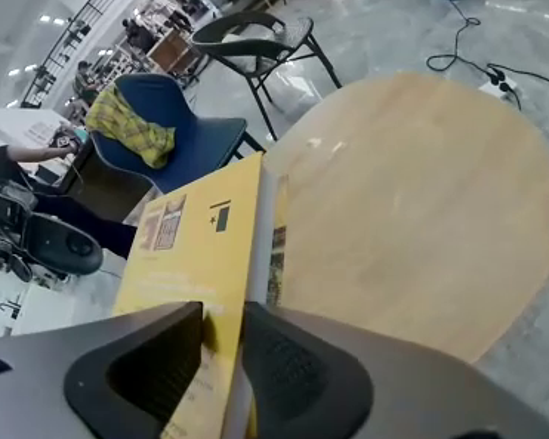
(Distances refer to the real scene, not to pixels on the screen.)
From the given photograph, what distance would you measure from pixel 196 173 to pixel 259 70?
2.013ft

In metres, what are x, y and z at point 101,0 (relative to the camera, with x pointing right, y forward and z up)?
(-3.396, 2.452, 4.576)

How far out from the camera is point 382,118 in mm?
367

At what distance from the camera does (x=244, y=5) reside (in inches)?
100.77

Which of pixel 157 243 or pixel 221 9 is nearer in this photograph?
pixel 157 243

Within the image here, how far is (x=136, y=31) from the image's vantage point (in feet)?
8.577

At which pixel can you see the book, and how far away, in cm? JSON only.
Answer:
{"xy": [197, 250], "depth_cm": 12.2}

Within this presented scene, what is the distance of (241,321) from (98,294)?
237.1 cm

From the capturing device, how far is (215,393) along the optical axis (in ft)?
0.331

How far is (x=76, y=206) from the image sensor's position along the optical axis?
974 millimetres

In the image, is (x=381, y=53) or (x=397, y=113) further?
(x=381, y=53)

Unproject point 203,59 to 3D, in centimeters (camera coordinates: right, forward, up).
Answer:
(-98.5, 273.9, 239.9)

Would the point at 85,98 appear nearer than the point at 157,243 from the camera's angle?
No

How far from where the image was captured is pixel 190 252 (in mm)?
123

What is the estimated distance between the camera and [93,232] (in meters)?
1.067

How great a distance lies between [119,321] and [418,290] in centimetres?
29.8

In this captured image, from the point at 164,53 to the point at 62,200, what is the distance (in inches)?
116.94

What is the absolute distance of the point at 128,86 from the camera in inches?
26.64
